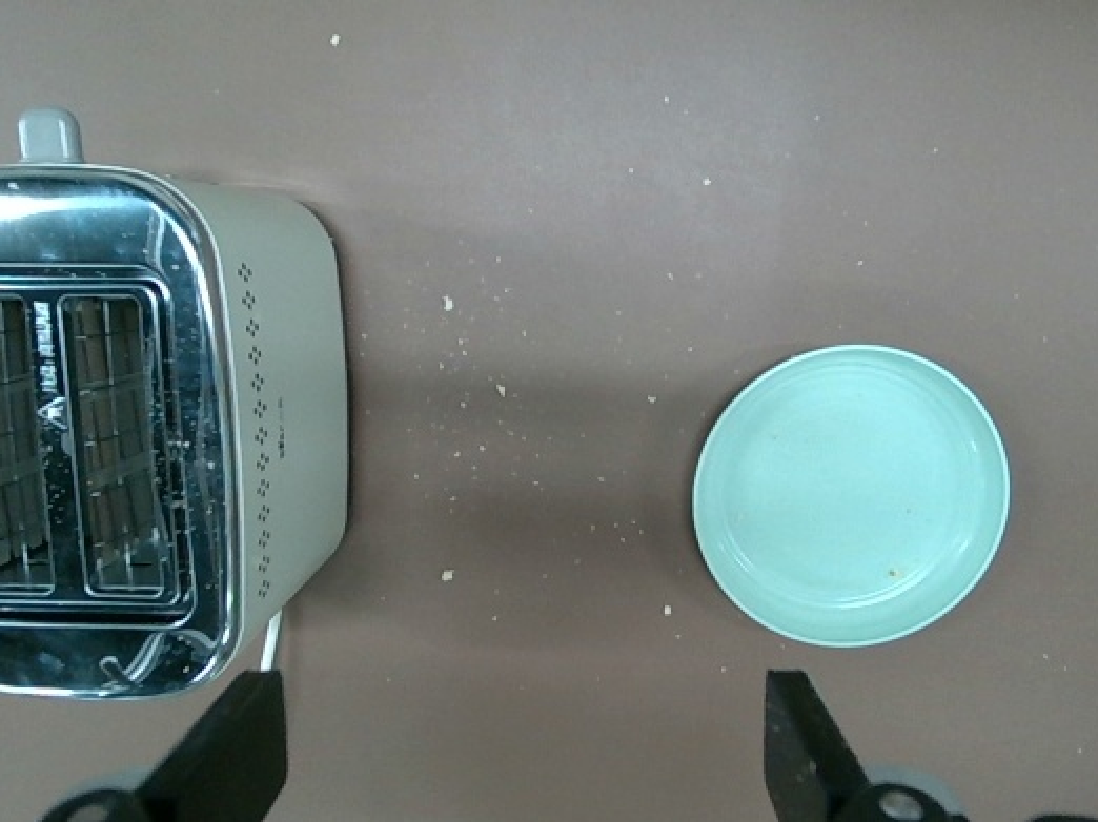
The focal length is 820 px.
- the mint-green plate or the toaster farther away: The mint-green plate.
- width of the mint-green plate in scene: 7.8 in.
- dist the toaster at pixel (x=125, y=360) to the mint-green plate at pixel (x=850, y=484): 16.8 in.
